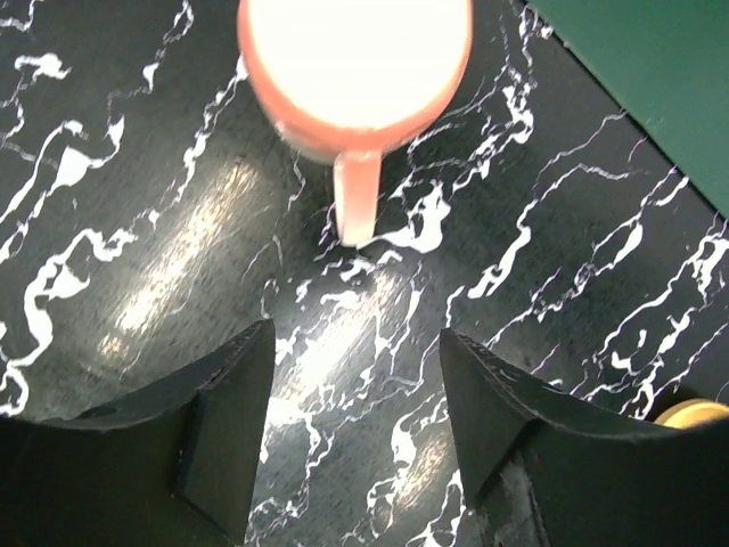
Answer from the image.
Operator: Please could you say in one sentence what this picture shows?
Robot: It shows a robot gripper's view of a pinkish mug-like object on a dark, marble-patterned surface, with green and yellow items partly in view.
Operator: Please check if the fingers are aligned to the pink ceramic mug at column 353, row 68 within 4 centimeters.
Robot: No
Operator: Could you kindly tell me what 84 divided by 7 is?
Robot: 84 divided by 7 is 12.
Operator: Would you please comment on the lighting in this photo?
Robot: Bright light reflects off the glossy surface in streaks, and the inside of the pinkish object looks overexposed.
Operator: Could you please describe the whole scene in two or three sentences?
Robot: A pinkish-orange object with a pale, bright inside and a short handle-like projection sits on a black surface with white marble-like veins. Two dark gripper fingers reach in from the bottom of the view. Part of a flat green item shows at the top right, and a small piece of something yellow is visible at the right edge.
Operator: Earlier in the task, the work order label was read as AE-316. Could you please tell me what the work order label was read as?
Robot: It was AE-316.
